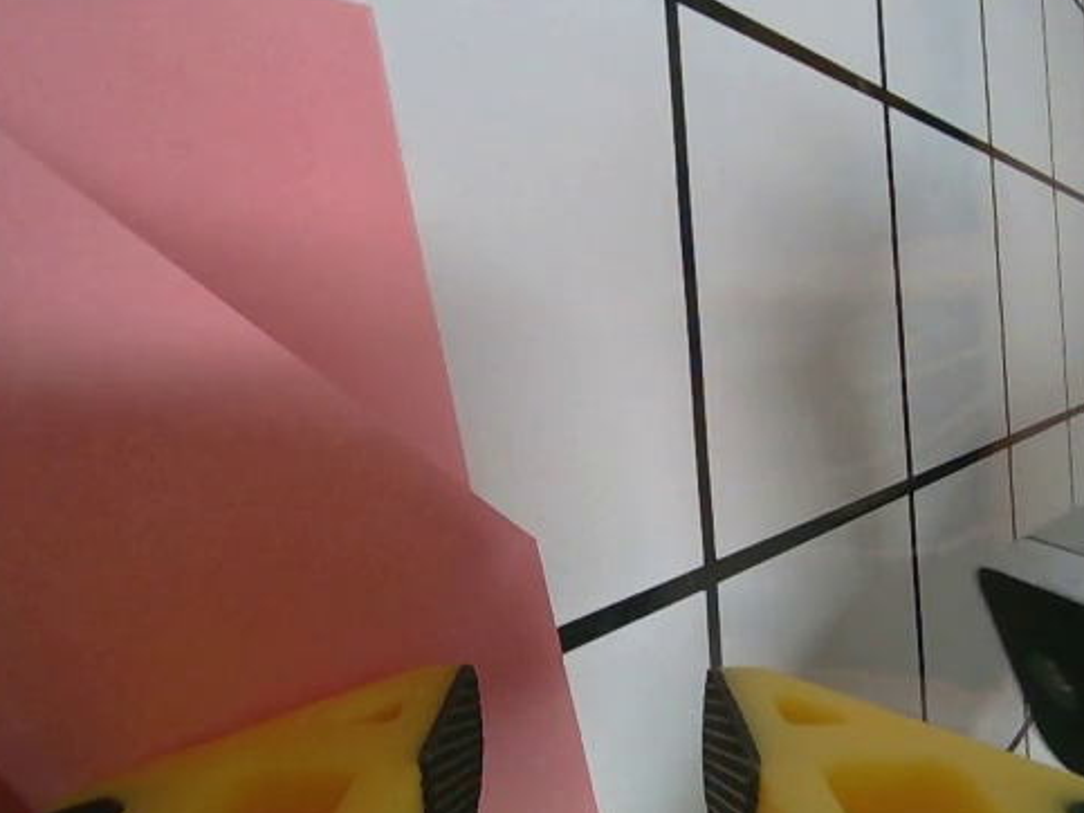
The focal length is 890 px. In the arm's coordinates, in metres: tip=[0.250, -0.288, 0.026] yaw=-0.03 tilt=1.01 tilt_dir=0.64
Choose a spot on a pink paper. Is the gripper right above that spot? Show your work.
Pink paper: at (144, 540)
Going straight down, the gripper lands at: (470, 680)
Gap right in the image: about -0.039 m
Gap up in the image: about 0.019 m
Image right, in the arm's axes = (cos(yaw), sin(yaw)) = (cos(-0.03), sin(-0.03)) = (1.000, -0.030)
Image up, in the arm's axes = (-sin(yaw), cos(yaw)) = (0.030, 1.000)
Move = gap right * image right + gap up * image up = -0.039 * (1.000, -0.030) + 0.019 * (0.030, 1.000) = (-0.038, 0.020) m
Target = tip + move = (0.250, -0.288) + (-0.038, 0.020) = (0.212, -0.268) m
Distance to move = sqrt((-0.038)^2 + 0.020^2) = 0.043 m
Lined up (within 0.02 m)? 0.043 >= 0.02, so no
